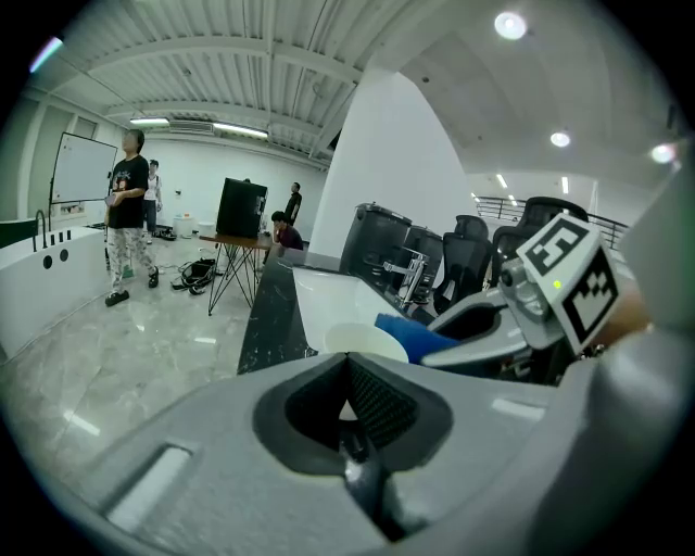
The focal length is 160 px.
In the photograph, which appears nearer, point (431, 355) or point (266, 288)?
point (431, 355)

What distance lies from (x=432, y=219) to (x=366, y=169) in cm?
141.7

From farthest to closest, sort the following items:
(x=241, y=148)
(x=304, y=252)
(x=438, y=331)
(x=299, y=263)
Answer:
1. (x=241, y=148)
2. (x=304, y=252)
3. (x=299, y=263)
4. (x=438, y=331)

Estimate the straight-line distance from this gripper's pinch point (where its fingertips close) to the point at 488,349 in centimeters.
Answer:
10.7

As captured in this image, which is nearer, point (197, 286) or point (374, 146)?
point (374, 146)

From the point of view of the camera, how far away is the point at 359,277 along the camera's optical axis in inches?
28.28

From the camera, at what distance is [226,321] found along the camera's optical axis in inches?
50.74

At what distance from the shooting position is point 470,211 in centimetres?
317.8

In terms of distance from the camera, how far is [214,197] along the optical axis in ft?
10.311

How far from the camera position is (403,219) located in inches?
60.57

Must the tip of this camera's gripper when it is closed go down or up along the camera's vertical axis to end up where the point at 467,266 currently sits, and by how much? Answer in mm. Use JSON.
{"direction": "up", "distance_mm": 120}

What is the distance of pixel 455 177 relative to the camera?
8.273ft

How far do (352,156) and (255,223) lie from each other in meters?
1.043

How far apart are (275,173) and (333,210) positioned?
367.3 cm

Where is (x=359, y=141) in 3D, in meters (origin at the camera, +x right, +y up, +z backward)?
(0.113, 1.210, -1.236)

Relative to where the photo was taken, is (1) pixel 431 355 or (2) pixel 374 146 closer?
(1) pixel 431 355

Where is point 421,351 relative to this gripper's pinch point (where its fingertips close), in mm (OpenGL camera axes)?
(67, -23, -38)

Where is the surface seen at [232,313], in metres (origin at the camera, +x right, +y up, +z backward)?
(-1.157, -0.385, -1.438)

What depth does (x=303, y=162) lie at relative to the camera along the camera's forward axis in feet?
12.594

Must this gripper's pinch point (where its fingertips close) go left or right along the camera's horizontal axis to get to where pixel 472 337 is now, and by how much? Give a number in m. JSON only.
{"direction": "right", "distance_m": 0.107}

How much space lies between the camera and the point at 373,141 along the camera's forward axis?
4.313 ft

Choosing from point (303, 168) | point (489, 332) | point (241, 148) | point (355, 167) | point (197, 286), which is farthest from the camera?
point (303, 168)

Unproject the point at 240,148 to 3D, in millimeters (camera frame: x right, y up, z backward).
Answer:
(-2660, 3172, -3028)

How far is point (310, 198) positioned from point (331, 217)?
3.559 m

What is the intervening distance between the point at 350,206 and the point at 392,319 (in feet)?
4.584

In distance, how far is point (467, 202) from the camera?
2981 mm

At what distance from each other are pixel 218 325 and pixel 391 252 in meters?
1.832
